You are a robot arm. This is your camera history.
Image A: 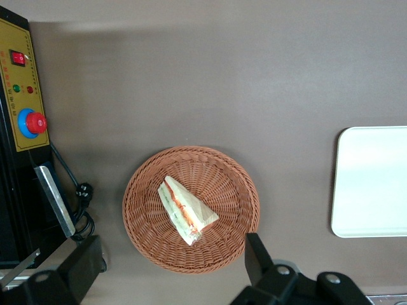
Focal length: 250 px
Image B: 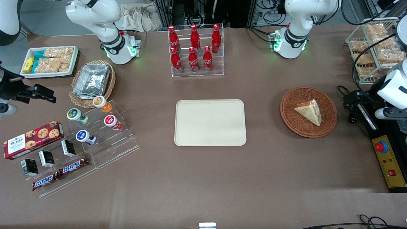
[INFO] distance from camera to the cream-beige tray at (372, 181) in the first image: 566 mm
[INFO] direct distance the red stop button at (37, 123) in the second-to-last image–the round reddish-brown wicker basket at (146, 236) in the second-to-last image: 322 mm
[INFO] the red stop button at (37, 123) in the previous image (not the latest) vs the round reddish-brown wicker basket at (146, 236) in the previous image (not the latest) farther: The round reddish-brown wicker basket
